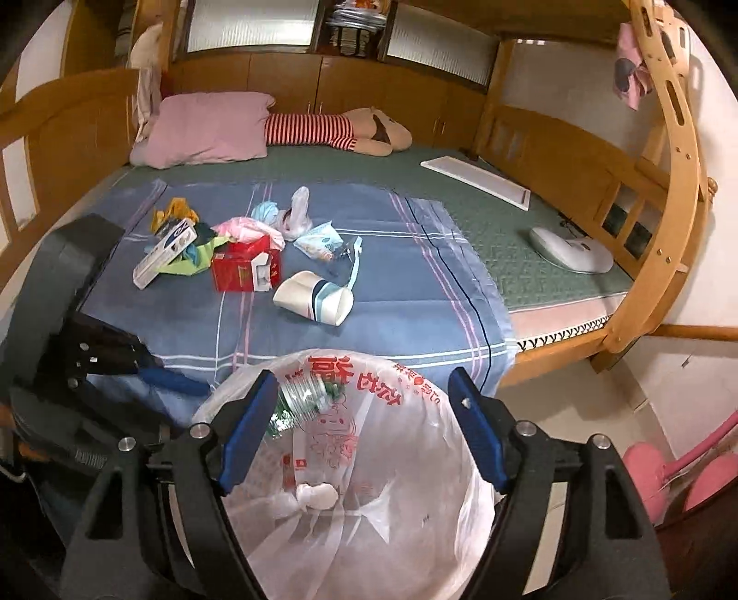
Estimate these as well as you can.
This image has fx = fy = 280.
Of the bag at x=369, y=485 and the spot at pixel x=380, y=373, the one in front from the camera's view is the spot at pixel x=380, y=373.
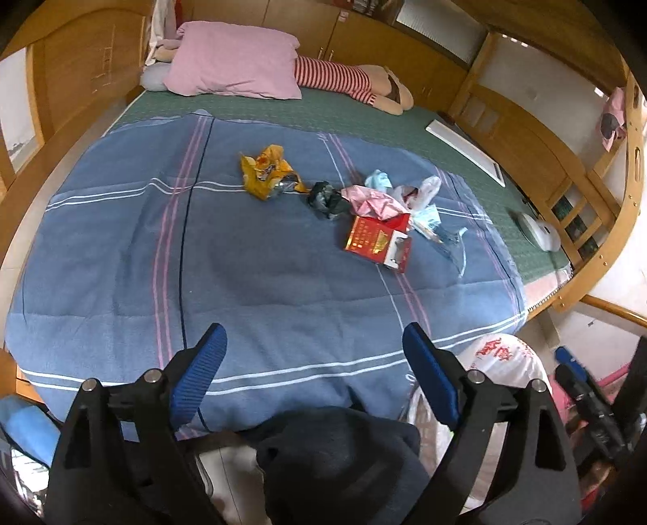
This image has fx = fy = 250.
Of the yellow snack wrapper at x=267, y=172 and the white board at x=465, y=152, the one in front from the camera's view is the yellow snack wrapper.
